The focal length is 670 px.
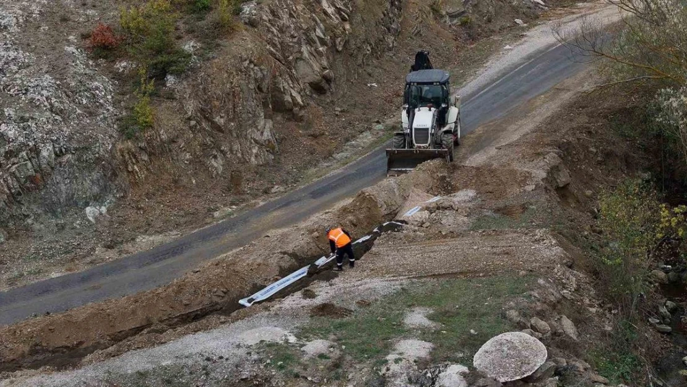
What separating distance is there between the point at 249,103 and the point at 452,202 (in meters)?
9.24

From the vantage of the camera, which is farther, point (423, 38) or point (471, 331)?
point (423, 38)

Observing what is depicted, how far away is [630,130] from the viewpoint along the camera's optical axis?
26.3m

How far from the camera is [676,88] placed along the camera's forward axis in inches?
850

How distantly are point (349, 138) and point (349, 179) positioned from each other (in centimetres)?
445

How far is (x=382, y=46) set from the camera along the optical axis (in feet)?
112

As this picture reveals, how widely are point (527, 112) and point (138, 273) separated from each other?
17407mm

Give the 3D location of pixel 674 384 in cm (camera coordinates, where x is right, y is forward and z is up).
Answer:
(789, 1593, -455)

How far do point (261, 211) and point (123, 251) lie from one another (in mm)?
4545

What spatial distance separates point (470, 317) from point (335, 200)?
8.39 meters

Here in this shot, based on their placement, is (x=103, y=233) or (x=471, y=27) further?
(x=471, y=27)

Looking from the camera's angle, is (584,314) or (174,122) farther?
(174,122)

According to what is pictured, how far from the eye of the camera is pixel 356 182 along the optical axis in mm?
23547

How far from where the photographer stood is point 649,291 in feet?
61.8

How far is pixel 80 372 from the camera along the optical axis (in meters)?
13.6

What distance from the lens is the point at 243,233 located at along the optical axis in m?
20.6

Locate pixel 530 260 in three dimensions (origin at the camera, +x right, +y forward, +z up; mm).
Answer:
(4830, 17328, -1746)

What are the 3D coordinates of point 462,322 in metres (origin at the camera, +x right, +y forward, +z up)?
(2.62, 14.71, -2.84)

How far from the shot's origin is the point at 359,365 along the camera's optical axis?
43.8ft

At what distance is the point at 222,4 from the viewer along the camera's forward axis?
2688 cm

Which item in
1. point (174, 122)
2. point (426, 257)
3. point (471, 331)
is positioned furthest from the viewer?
point (174, 122)

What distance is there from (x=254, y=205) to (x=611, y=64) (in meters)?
15.0

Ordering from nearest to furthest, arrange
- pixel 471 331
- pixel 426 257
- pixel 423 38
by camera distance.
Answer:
1. pixel 471 331
2. pixel 426 257
3. pixel 423 38
